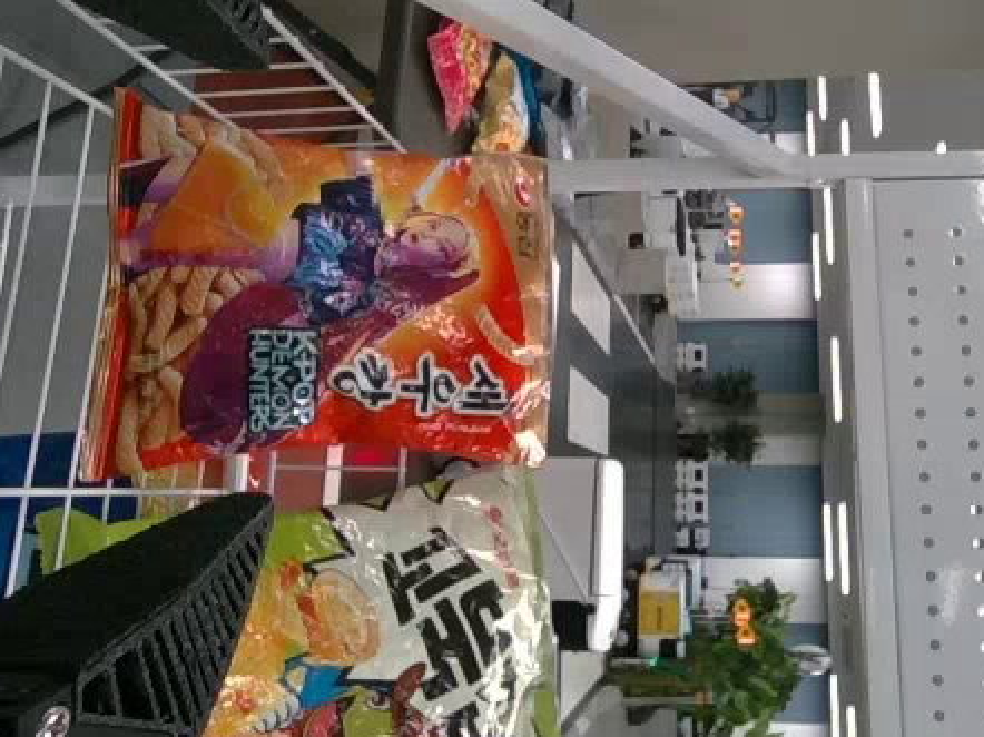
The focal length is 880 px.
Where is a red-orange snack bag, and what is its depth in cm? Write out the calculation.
Location: (310, 295)
Endpoints: (106, 284), (547, 327)
Apparent span = √((547 - 106)² + (327 - 284)²) = 443 px
Physical span ≈ 20.7 cm
Distance from the camera = focal length × physical span / apparent span = 880 × 20.7 / 443 = 41.1 cm
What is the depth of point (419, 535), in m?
0.44
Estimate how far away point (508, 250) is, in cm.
46.1
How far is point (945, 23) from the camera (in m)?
2.26
